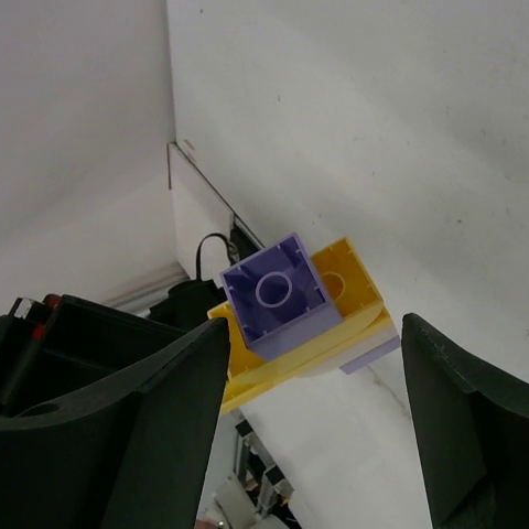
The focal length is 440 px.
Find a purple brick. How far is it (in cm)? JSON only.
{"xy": [282, 305], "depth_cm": 14.8}
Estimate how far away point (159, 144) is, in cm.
66.3
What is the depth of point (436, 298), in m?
0.343
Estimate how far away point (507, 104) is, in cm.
24.1
